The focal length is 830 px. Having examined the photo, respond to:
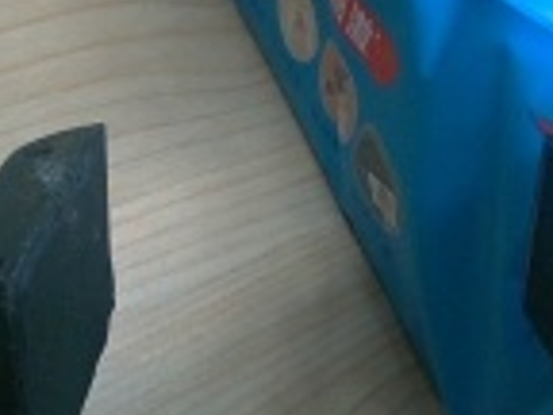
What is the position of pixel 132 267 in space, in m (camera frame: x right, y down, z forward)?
(-0.030, 0.012, 0.175)

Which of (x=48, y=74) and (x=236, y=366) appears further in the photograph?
(x=48, y=74)

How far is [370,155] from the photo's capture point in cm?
16.4

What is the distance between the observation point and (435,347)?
0.154m

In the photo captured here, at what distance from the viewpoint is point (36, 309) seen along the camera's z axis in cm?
7.7

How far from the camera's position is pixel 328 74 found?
0.571 ft

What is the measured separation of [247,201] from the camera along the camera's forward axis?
0.613 ft

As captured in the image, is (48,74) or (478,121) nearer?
(478,121)

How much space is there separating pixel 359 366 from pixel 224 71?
82 millimetres

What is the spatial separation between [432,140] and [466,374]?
4.1 cm

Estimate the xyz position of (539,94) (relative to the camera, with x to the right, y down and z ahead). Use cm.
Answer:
(3.8, -1.6, 12.1)

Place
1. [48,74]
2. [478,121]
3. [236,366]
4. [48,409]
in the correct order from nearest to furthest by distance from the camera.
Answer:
[48,409] < [478,121] < [236,366] < [48,74]

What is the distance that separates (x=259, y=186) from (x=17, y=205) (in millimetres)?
108

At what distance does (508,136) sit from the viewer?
0.386 ft

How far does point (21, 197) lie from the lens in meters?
0.085

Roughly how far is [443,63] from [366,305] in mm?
61

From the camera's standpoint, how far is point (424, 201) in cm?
14.6

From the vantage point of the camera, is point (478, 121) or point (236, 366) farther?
point (236, 366)

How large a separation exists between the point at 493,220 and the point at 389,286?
51 mm

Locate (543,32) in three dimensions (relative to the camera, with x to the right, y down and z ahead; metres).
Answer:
(0.040, -0.026, 0.125)

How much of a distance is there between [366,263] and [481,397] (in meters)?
0.045

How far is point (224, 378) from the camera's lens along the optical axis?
0.164 meters

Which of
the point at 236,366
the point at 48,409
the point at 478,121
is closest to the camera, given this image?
the point at 48,409
